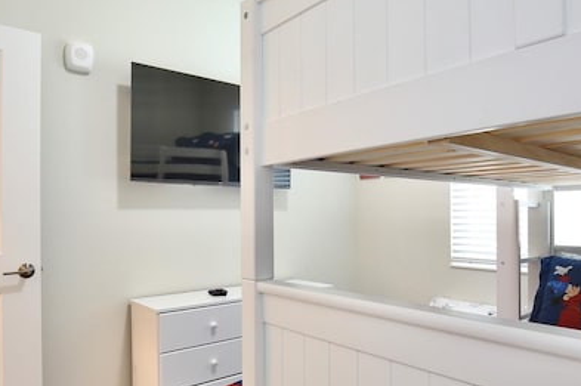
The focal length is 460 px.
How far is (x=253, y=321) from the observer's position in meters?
1.13

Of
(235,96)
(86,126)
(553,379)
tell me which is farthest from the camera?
(235,96)

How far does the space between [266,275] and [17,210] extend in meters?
1.59

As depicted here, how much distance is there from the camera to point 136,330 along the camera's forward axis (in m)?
2.57

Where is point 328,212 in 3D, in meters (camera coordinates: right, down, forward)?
(0.33, 0.17, 3.91)

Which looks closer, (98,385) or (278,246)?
(98,385)

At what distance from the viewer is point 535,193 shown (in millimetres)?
2181

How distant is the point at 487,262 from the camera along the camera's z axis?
315 cm

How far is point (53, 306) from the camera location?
2400 millimetres

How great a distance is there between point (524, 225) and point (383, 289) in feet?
4.58

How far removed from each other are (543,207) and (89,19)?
2.57 metres

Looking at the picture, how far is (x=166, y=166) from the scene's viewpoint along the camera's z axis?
2.71 m

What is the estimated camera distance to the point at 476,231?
127 inches

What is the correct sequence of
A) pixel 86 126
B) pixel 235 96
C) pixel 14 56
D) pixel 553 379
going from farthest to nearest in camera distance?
pixel 235 96 → pixel 86 126 → pixel 14 56 → pixel 553 379

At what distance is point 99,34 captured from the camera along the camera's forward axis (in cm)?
260

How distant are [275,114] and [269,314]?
48cm

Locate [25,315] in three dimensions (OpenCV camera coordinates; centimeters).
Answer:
(-125, 58, 215)

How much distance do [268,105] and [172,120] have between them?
70.0 inches

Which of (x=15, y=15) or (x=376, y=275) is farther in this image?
(x=376, y=275)

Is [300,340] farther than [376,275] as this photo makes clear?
No

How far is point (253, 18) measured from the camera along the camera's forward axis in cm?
114

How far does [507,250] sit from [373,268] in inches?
76.4

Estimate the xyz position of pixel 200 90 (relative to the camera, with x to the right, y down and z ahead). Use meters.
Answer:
(-0.56, -0.63, 2.87)
